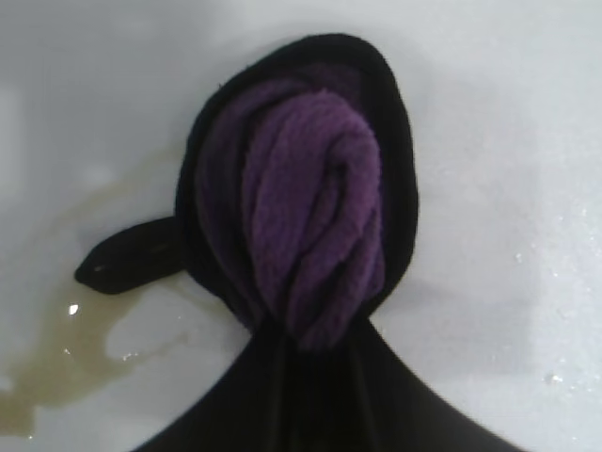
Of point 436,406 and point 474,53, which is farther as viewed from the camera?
point 474,53

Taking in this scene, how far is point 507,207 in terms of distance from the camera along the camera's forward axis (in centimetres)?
14.6

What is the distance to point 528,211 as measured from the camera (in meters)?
0.145

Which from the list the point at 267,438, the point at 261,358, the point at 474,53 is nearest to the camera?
the point at 267,438

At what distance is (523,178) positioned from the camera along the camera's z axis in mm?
145

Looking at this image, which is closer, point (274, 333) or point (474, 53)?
point (274, 333)

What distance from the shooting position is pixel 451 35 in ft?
0.462

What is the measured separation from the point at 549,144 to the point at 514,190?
1.7 cm

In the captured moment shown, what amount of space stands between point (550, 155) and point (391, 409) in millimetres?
103

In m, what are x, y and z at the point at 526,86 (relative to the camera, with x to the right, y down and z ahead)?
(0.065, -0.038, 0.142)

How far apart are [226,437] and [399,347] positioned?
95 mm

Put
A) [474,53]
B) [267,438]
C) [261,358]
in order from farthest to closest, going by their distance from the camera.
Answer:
[474,53], [261,358], [267,438]

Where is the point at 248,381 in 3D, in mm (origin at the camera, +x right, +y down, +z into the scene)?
(-9, 28, 83)

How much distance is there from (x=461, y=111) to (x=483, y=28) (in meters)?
0.024

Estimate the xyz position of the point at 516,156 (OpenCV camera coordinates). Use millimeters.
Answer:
(63, -17, 144)

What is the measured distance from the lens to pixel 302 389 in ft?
0.330

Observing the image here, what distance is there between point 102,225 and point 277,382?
0.314 ft

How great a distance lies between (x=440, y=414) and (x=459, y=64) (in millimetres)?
104

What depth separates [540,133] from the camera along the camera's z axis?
0.143 meters

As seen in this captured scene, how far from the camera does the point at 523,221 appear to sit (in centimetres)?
14.6

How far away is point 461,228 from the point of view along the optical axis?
0.147 meters

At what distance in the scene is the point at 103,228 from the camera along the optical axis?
0.154 meters
